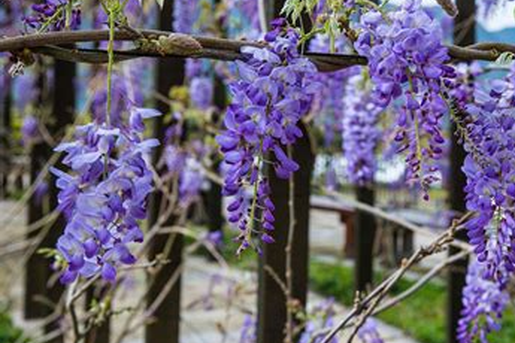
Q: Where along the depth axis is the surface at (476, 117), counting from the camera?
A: 117.2 cm
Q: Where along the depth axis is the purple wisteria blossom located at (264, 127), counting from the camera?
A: 114.8 cm
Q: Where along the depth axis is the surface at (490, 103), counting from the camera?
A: 118.0 cm
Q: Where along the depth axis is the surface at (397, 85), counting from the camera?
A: 115.0 cm
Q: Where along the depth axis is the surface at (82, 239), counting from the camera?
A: 109.3 cm
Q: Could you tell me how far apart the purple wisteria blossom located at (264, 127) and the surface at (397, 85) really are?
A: 12.8 cm
